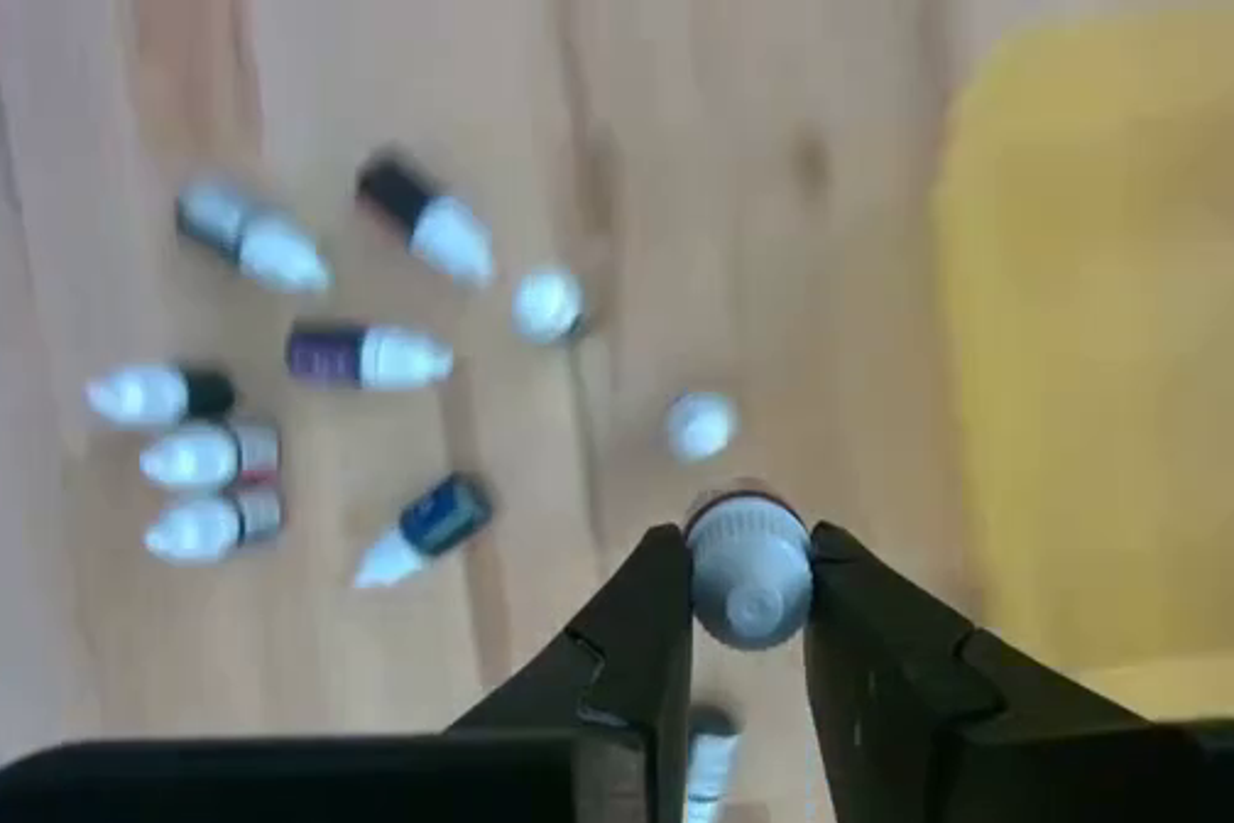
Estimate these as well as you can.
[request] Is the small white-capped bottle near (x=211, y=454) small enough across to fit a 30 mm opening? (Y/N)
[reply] Y
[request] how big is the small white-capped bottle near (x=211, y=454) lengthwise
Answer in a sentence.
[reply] It measures roughly 40 mm.
